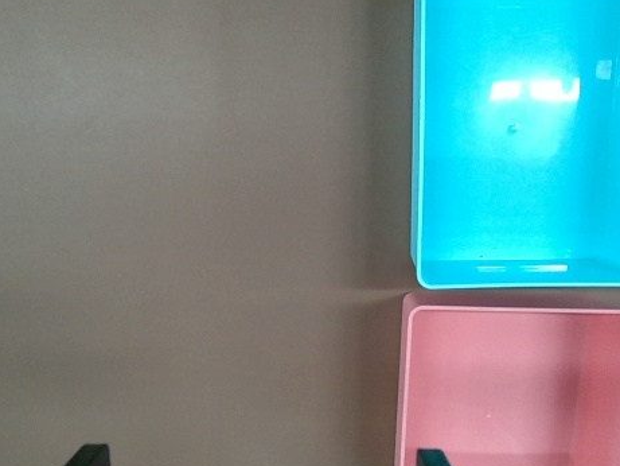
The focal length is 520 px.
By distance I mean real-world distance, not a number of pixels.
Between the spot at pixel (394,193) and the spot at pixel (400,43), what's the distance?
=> 16.2 cm
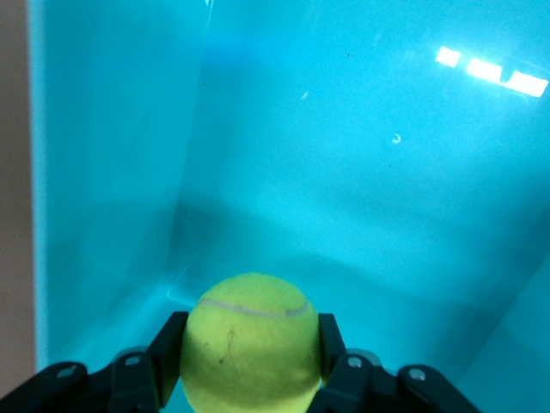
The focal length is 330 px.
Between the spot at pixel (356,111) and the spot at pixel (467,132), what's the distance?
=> 6.1 cm
